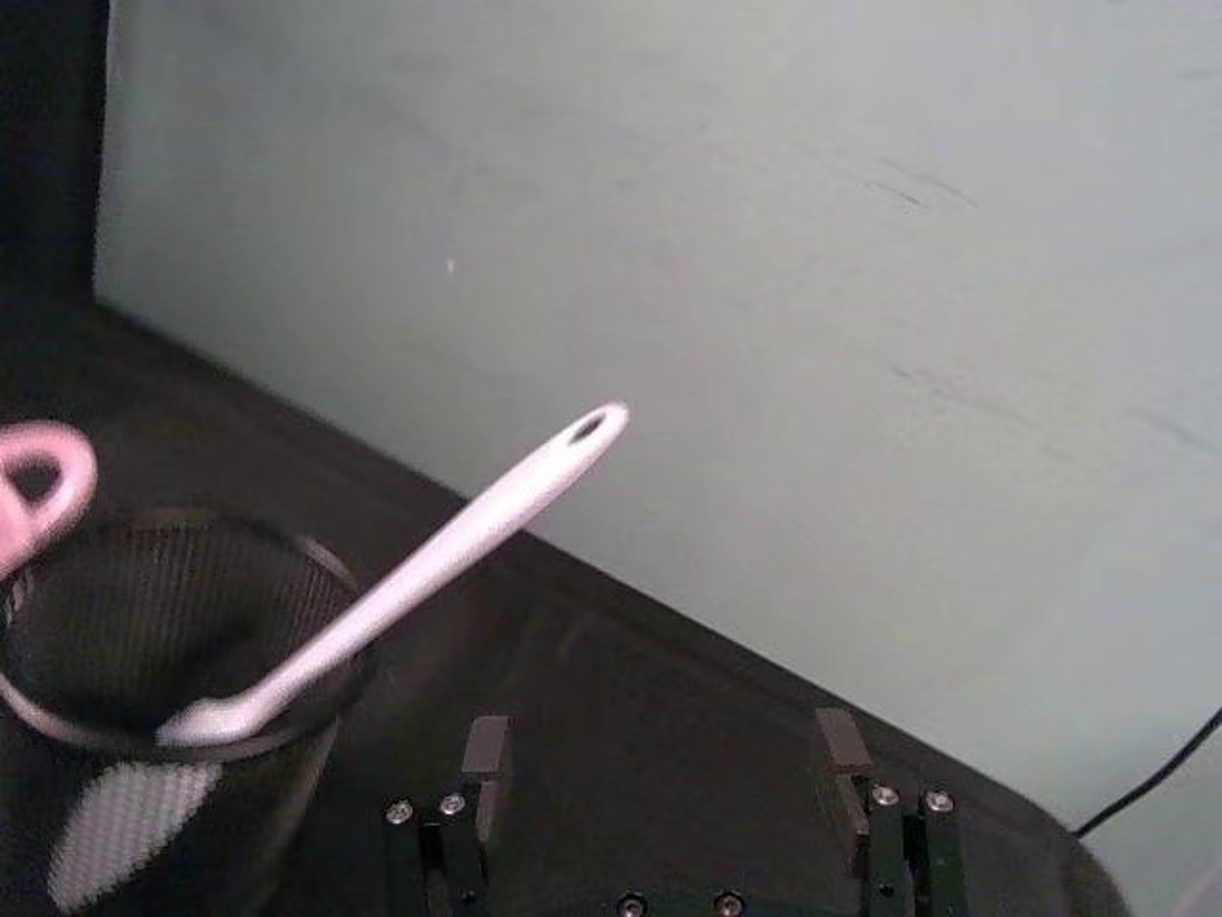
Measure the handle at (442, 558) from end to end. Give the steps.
True size ≈ 12.9 cm
Edges: (259, 712), (625, 407)
Size in pixels = √((625 - 259)² + (712 - 407)²) = 476 px
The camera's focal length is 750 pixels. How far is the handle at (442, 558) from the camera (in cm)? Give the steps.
Depth = focal length · true size / size in pixels = 750 · 12.9 / 476 = 20.3 cm
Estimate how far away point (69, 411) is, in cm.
39.3
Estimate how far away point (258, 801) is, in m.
0.181
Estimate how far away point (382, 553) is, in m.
0.390
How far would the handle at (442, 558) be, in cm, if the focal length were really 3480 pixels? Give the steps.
Depth = focal length · true size / size in pixels = 3480 · 12.9 / 476 = 94.3 cm
